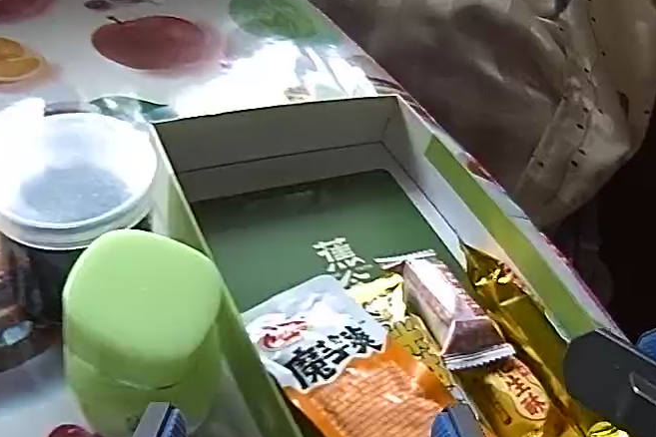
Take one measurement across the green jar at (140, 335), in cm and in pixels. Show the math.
True size ≈ 4.8 cm
Opposite edges: (64, 335), (217, 335)
Apparent size = 217 − 64 = 153 px
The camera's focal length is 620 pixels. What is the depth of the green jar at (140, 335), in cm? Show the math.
Depth = focal length × true size ÷ apparent size = 620 × 4.8 ÷ 153 = 19.5 cm
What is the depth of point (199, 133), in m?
0.299
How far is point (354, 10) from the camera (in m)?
0.684
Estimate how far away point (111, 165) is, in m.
0.228
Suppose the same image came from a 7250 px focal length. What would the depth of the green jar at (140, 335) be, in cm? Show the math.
Depth = focal length × true size ÷ apparent size = 7250 × 4.8 ÷ 153 = 227.5 cm
